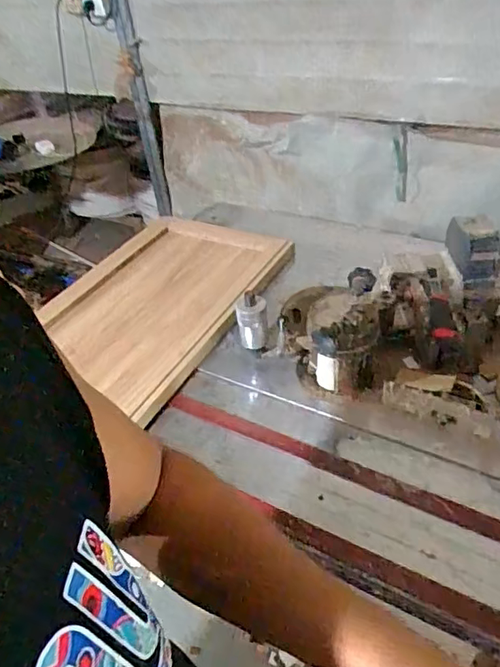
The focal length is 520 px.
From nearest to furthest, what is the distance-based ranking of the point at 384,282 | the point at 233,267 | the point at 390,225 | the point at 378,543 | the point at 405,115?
the point at 378,543 < the point at 384,282 < the point at 233,267 < the point at 405,115 < the point at 390,225

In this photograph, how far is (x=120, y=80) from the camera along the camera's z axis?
155.1 cm

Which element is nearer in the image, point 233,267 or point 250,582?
point 250,582

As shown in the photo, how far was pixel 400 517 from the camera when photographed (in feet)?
2.402

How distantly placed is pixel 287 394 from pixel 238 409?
8.9 centimetres

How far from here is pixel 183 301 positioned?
3.874 feet

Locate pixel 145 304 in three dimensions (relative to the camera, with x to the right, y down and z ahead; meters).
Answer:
(-0.235, -0.066, 1.180)

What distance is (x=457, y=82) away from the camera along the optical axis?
1.317m

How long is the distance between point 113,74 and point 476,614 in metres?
1.579

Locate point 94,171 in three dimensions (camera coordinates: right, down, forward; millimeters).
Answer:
(-750, -781, 2514)

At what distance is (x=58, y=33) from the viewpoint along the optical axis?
1.511 metres

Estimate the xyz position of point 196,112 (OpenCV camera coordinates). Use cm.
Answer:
(-16.7, -68.8, 162.0)

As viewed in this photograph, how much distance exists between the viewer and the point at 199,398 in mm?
938

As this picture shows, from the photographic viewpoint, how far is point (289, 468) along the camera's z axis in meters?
0.800

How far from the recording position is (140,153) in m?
2.412

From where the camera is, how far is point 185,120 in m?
1.662

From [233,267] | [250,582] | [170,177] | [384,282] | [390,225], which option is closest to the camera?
[250,582]

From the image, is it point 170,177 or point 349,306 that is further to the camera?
point 170,177

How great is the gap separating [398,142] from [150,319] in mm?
797

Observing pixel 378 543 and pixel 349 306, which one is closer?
pixel 378 543

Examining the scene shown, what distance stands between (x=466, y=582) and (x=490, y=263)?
2.105ft

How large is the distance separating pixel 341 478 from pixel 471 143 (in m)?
1.039

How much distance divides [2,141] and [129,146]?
0.732 m
